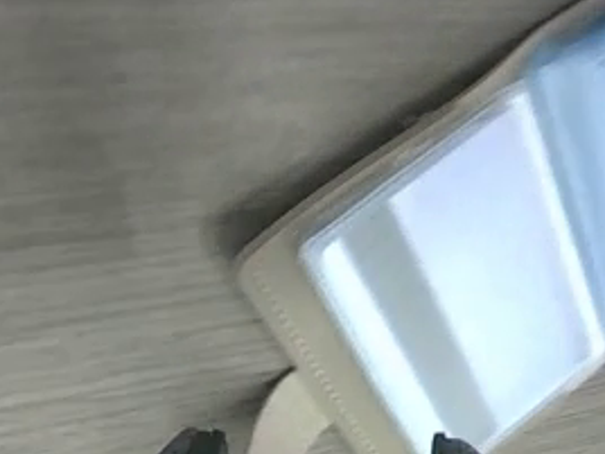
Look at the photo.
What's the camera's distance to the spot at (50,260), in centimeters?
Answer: 17.3 cm
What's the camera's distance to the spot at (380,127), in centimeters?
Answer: 18.9 cm
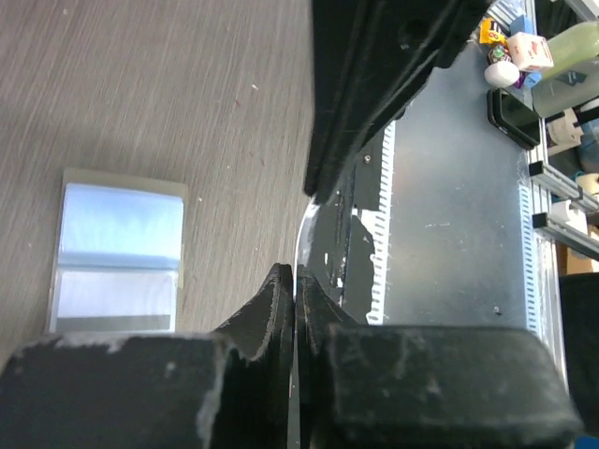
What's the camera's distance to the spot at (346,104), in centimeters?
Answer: 13.1 cm
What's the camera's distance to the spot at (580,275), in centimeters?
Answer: 71.6 cm
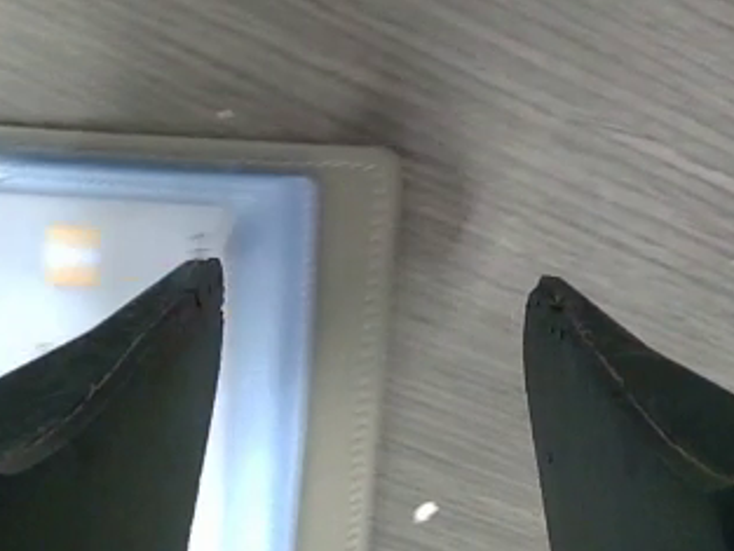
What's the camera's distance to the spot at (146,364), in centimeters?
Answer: 10.6 cm
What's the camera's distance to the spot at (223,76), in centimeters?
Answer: 16.3 cm
